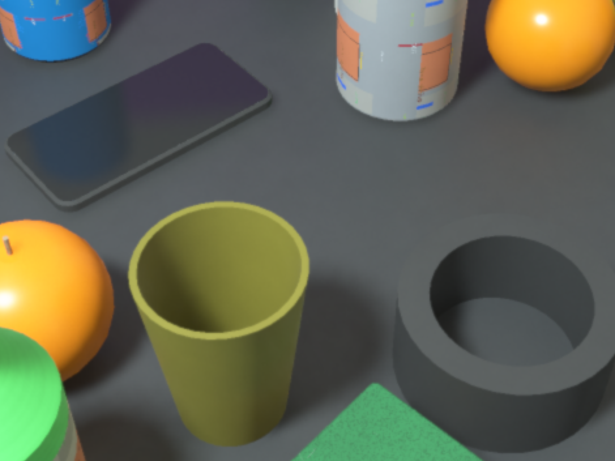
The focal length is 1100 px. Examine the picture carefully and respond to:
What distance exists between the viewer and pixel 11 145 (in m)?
0.626

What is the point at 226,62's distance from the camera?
2.213ft

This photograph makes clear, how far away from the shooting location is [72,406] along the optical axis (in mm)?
521

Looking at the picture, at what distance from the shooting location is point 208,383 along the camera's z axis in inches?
17.98

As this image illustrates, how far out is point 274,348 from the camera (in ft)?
1.474

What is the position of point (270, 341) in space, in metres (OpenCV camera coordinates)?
(-0.014, 0.044, 0.442)

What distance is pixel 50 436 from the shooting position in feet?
1.278

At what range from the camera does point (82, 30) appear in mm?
674

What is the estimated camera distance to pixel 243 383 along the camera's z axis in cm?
45.9

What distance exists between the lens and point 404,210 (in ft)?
1.976
